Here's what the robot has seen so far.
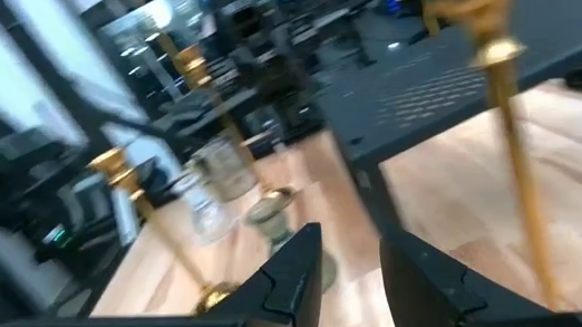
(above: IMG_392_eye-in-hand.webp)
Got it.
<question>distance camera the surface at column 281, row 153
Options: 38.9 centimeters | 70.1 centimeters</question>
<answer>70.1 centimeters</answer>
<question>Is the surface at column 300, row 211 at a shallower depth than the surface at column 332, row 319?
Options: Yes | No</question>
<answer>No</answer>
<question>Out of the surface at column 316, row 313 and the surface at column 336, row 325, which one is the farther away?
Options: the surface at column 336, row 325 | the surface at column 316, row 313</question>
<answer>the surface at column 336, row 325</answer>
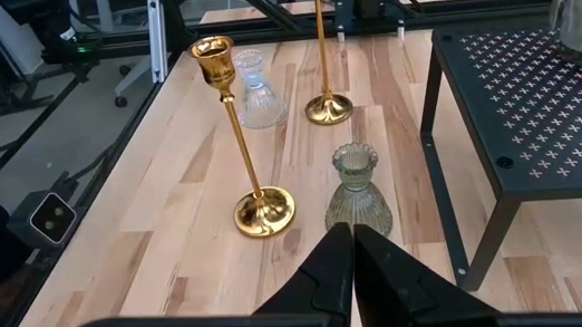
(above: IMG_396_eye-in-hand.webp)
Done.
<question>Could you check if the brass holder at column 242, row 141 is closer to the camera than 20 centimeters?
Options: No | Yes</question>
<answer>No</answer>
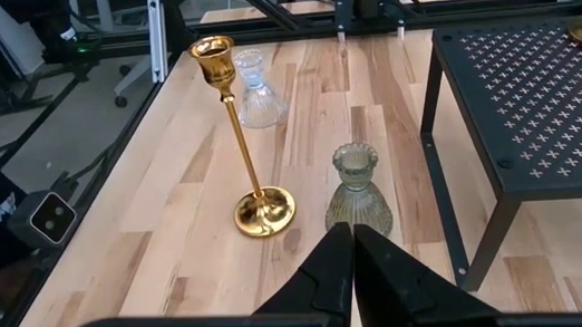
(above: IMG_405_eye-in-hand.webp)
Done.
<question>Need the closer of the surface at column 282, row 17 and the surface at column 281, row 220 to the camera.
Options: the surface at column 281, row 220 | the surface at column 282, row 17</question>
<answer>the surface at column 281, row 220</answer>
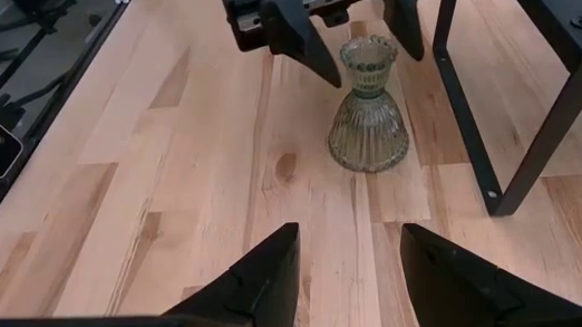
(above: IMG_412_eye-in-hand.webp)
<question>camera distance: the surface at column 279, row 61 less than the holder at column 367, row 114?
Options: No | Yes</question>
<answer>No</answer>
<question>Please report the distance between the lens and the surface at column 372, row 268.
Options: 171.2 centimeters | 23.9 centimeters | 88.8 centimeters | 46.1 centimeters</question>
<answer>23.9 centimeters</answer>
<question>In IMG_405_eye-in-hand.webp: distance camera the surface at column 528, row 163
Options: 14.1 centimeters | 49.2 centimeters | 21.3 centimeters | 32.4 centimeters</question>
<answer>21.3 centimeters</answer>
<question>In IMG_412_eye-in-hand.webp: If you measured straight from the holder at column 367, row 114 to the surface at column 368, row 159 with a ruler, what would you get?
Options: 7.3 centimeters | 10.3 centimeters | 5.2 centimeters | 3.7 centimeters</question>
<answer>3.7 centimeters</answer>
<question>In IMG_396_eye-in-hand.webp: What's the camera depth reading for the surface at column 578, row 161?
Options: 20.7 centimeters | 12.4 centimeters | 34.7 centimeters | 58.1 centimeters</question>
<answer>20.7 centimeters</answer>
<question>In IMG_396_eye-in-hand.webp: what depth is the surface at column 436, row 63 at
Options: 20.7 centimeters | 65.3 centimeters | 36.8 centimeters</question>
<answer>36.8 centimeters</answer>
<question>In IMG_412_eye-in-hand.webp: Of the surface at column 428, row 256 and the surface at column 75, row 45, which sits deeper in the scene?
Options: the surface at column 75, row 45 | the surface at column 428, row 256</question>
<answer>the surface at column 75, row 45</answer>
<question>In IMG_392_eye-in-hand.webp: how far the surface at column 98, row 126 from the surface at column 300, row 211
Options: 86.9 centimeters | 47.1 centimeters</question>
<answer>47.1 centimeters</answer>
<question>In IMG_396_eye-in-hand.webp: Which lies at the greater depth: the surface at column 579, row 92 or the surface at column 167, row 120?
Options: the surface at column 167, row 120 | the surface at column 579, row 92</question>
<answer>the surface at column 167, row 120</answer>
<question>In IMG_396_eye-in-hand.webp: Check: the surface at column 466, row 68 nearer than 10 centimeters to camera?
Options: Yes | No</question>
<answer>No</answer>
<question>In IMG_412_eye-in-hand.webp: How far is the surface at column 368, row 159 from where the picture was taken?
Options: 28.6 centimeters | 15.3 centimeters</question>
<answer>28.6 centimeters</answer>
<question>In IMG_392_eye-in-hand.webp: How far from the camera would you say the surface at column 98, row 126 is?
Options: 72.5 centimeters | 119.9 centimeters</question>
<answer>72.5 centimeters</answer>
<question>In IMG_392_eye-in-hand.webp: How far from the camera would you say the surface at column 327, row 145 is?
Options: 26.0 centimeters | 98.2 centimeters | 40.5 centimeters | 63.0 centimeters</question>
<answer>63.0 centimeters</answer>
